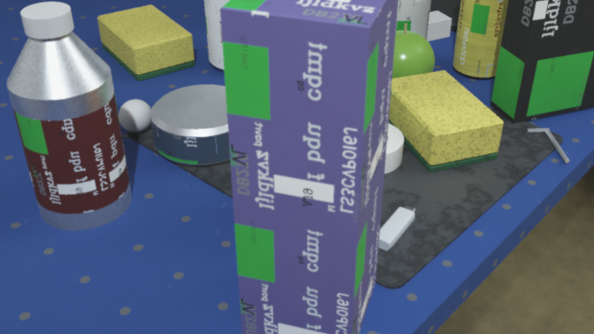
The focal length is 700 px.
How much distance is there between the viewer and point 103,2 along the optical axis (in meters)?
0.882

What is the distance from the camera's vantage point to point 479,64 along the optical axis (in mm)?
692

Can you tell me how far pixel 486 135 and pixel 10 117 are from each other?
0.421 metres

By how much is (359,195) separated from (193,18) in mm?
554

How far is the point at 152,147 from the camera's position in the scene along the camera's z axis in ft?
1.960

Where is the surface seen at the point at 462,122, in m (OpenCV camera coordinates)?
(0.134, -0.036, 0.557)

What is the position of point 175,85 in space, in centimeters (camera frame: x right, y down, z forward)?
(-12.0, -8.0, 69.6)

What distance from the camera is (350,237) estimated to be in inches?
14.05

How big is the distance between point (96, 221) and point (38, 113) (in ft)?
0.308

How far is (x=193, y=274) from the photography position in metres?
0.470

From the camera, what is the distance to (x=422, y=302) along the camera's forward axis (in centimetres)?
44.7

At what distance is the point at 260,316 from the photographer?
1.347ft

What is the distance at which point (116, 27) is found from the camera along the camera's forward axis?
2.373 feet

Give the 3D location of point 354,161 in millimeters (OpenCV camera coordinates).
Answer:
(27, -2, 331)

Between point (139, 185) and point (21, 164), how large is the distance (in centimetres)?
10.5

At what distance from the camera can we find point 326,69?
0.309 meters
